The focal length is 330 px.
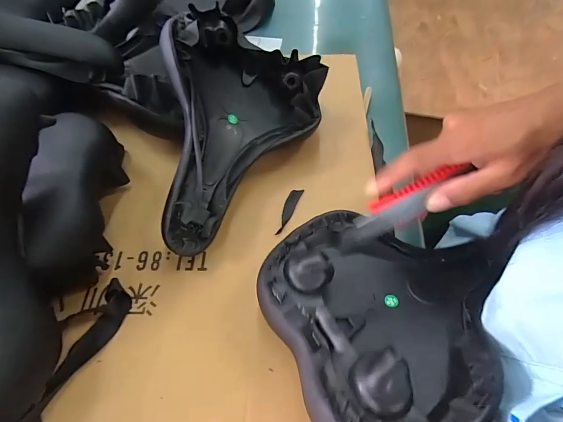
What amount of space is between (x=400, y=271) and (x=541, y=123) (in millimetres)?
142

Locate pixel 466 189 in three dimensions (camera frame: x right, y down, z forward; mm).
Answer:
(138, -16, 243)

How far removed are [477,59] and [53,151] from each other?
0.889 meters

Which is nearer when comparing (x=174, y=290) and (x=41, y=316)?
(x=41, y=316)

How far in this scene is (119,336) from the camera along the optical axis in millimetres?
278

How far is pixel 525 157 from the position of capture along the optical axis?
0.218 meters

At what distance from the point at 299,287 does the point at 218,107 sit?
0.655 ft

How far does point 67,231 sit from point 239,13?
45.2cm

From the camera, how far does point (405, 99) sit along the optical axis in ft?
2.301

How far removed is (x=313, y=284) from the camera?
23.8 centimetres

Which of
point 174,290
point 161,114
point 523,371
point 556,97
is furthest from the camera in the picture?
point 161,114

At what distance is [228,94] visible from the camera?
0.345m

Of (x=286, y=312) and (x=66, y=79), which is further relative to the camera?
(x=66, y=79)

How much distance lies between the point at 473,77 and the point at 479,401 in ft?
2.553

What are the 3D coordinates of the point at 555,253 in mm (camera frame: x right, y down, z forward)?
(155, 24, 183)

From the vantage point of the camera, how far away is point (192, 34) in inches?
11.83

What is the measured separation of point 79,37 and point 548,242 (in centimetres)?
46.1

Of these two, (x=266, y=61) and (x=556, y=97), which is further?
(x=266, y=61)

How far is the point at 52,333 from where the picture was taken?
0.821 ft

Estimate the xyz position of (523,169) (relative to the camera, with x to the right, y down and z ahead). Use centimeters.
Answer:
(16.5, -2.8, 22.1)

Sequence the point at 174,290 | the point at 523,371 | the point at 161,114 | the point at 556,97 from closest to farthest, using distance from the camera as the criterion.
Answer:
the point at 523,371, the point at 556,97, the point at 174,290, the point at 161,114

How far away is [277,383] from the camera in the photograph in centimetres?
25.3

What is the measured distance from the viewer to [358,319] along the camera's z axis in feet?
0.783
